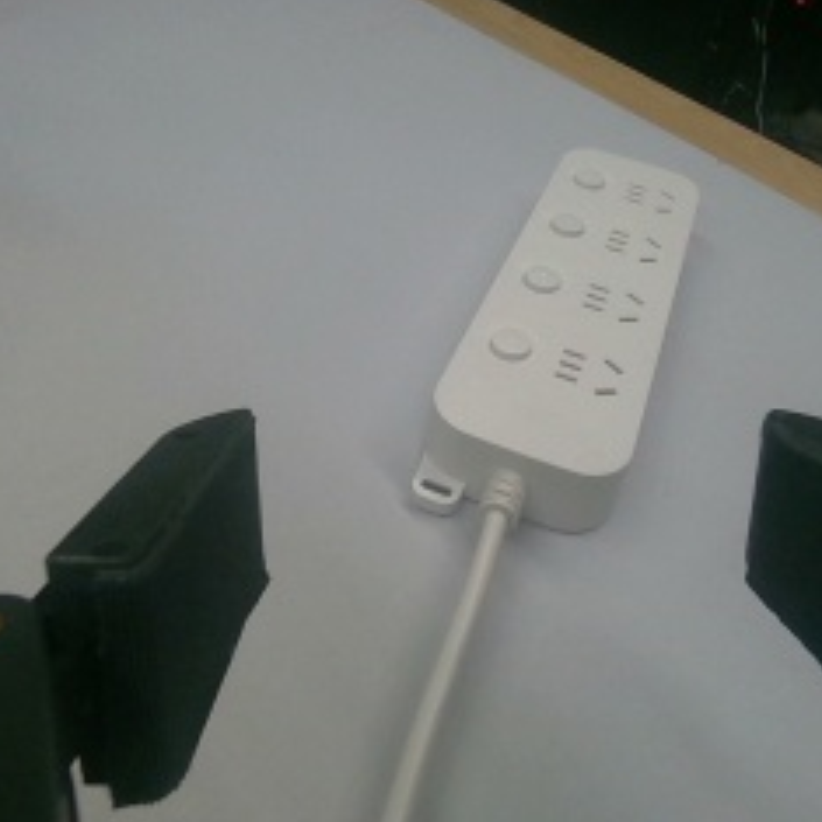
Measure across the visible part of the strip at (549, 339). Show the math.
Real span ≈ 6.6 cm
Edge pixels: (473, 320), (656, 366)
Span in the image = sqrt((656 - 473)^2 + (366 - 320)^2) = 189 px
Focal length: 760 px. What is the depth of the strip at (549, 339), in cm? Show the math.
Distance = focal length * real span / span in the image = 760 * 6.6 / 189 = 26.5 cm
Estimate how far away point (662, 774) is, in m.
0.204
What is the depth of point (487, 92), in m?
0.465
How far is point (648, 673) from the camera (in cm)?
22.3
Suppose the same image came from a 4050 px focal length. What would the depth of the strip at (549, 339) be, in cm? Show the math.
Distance = focal length * real span / span in the image = 4050 * 6.6 / 189 = 141.4 cm
